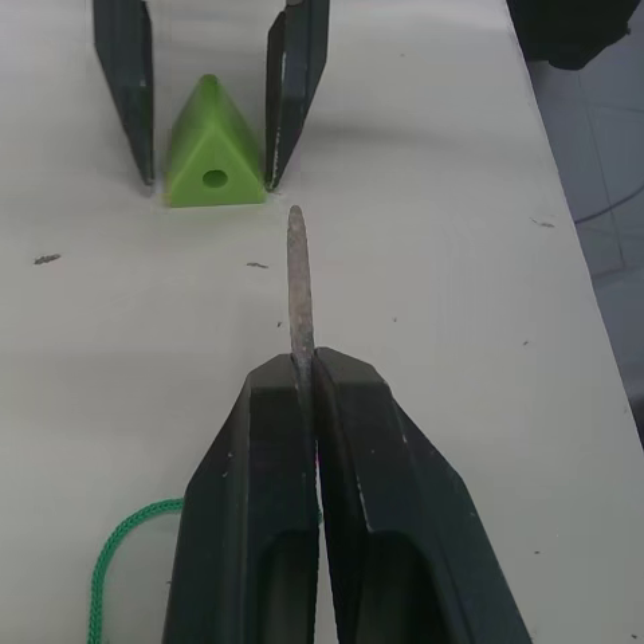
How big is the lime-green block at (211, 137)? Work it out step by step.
Actual span: about 4.2 cm
Endpoints: (208, 75), (216, 204)
Apparent span = sqrt((216 - 208)^2 + (204 - 75)^2) = 129 px
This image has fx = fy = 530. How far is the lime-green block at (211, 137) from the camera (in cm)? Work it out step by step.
Distance from the camera = focal length * actual span / apparent span = 530 * 4.2 / 129 = 17.3 cm
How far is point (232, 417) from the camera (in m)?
0.08
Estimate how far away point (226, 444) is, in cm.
7.2
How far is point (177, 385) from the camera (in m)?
0.14
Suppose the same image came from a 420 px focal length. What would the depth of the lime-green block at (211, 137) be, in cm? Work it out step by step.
Distance from the camera = focal length * actual span / apparent span = 420 * 4.2 / 129 = 13.7 cm
